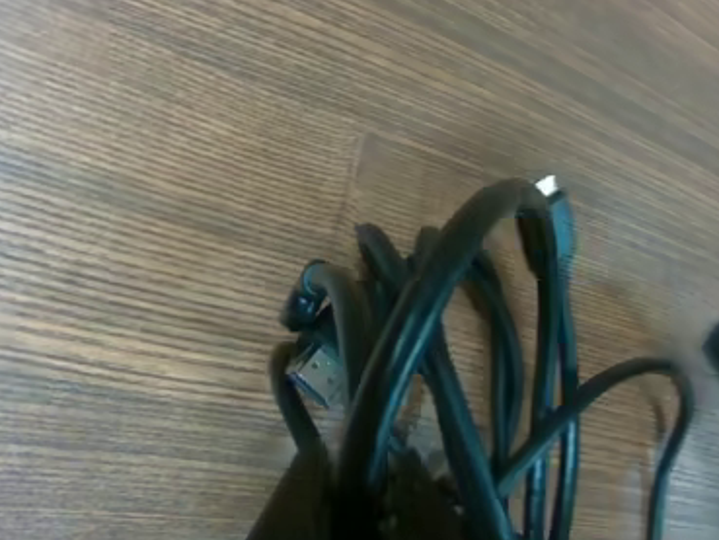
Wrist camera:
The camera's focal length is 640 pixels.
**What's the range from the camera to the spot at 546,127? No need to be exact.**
The depth is 26 cm.

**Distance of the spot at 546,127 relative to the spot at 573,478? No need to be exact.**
Approximately 14 cm.

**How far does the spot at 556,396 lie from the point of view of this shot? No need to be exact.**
Somewhere near 25 cm.

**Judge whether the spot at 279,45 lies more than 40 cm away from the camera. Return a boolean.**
false

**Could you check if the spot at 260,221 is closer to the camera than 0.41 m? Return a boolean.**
true

